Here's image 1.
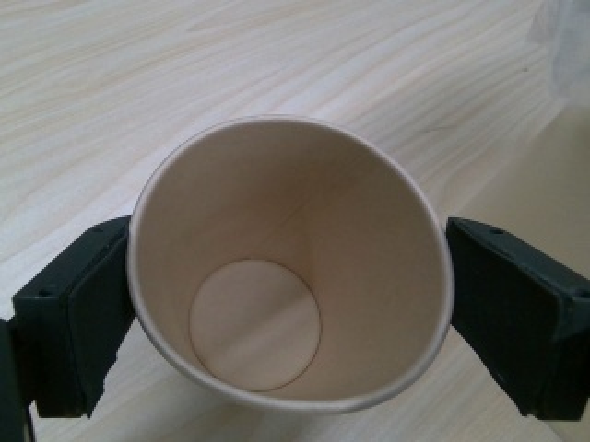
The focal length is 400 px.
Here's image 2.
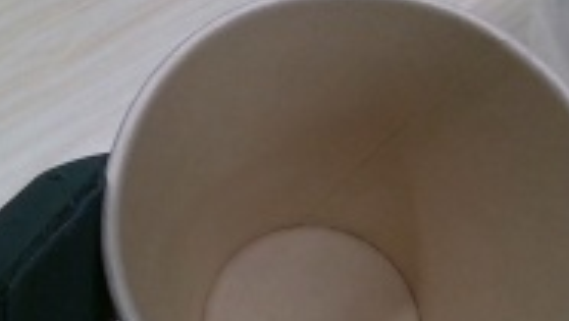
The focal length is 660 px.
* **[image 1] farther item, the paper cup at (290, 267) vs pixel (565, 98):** pixel (565, 98)
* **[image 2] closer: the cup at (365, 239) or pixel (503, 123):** pixel (503, 123)
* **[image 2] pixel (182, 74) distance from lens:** 9.5 cm
